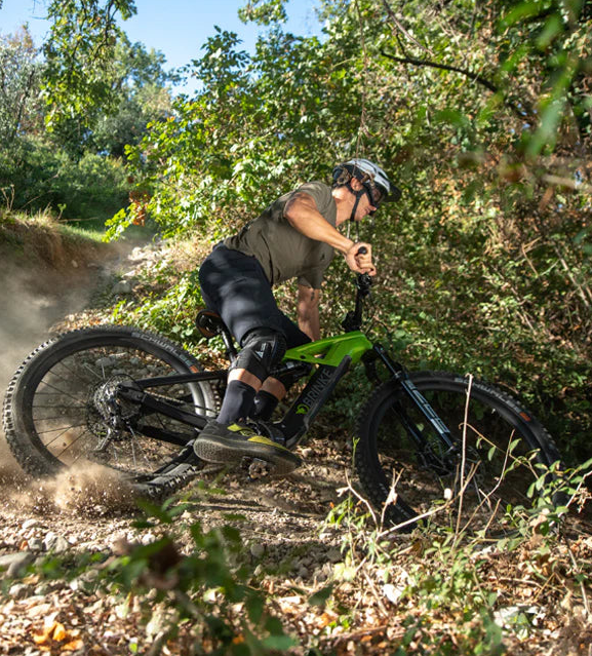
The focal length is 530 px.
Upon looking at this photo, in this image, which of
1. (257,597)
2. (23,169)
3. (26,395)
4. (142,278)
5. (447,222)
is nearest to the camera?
(257,597)

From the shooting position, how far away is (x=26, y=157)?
1381 cm

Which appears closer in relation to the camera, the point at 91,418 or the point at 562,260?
the point at 91,418

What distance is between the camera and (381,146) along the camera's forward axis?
18.0 feet

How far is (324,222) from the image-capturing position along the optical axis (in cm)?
325

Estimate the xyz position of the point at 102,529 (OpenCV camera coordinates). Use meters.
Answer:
(-1.03, 1.07, 2.81)

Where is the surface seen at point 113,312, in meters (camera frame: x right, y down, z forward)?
(-2.25, -0.19, 6.55)

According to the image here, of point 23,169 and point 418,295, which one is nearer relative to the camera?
point 418,295

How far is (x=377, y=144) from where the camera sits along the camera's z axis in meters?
5.39

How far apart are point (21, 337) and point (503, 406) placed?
5417mm

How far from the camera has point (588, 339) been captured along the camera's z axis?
4.86 metres

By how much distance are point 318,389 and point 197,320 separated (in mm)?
903

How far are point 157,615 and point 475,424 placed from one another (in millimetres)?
3372

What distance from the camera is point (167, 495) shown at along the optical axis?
3.33 metres

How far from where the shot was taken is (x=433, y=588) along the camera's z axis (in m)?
2.04

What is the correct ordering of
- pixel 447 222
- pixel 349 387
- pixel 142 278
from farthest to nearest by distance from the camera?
pixel 142 278 → pixel 447 222 → pixel 349 387

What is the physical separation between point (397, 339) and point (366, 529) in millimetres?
1995

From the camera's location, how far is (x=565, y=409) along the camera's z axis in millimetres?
4858

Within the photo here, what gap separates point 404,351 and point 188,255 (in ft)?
12.1

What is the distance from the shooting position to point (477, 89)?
5.24m

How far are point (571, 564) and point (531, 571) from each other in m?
0.25

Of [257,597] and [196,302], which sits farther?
[196,302]

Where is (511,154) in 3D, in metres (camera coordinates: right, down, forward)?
(0.66, -0.53, 1.65)
